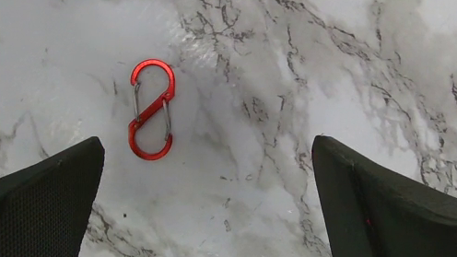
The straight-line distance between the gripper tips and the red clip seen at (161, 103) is 48 millimeters.
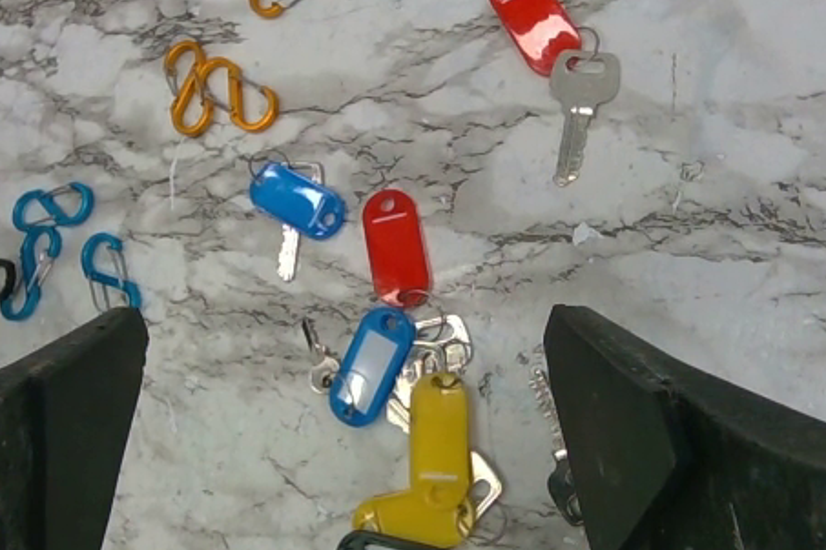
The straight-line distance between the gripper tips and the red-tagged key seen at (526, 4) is 179 millimeters.
